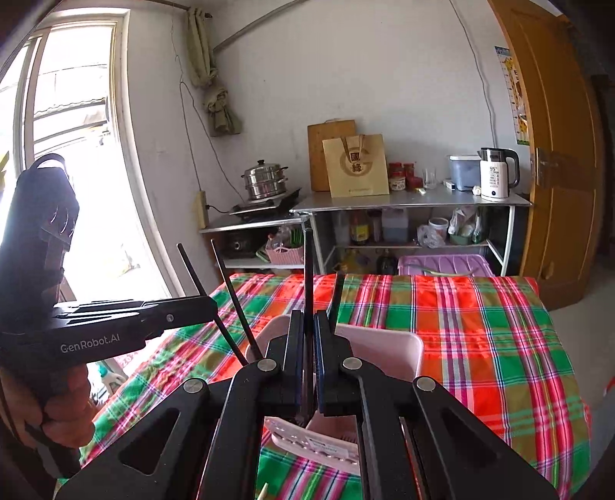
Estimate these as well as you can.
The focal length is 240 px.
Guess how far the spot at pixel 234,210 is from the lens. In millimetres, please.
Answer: 1285 mm.
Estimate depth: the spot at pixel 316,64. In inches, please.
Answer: 44.4 in.
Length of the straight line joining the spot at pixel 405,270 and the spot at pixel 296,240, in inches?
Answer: 23.8 in.
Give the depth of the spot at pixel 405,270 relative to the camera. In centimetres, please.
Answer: 119.5 cm.
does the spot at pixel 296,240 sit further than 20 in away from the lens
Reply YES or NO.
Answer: YES.
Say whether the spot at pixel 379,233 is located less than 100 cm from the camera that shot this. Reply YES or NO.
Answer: NO.
